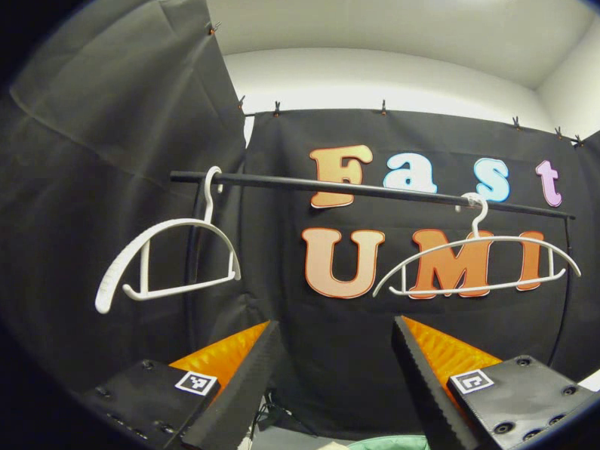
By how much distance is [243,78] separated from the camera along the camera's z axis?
6.299 ft

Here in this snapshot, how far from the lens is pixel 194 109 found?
0.638 m

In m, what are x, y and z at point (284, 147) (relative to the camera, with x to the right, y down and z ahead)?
(-0.083, -0.426, 1.124)

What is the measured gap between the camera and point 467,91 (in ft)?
4.961

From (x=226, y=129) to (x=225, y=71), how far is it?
0.288m

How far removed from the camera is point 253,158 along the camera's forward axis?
113.7 cm

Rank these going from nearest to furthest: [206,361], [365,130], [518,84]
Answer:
[206,361] < [365,130] < [518,84]

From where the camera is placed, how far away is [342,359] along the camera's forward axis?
883mm

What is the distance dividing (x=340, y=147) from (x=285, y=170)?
11.06 inches

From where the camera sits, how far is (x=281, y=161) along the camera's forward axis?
3.637ft

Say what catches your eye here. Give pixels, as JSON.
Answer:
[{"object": "rail", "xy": [374, 189]}]

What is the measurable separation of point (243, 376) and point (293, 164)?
107.2 centimetres

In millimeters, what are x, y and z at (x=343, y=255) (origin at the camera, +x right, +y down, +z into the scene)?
(165, 137, 922)

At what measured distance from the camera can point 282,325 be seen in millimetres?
967

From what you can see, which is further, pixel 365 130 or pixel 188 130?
pixel 365 130

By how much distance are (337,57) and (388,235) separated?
2163mm

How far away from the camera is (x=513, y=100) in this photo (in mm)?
1354
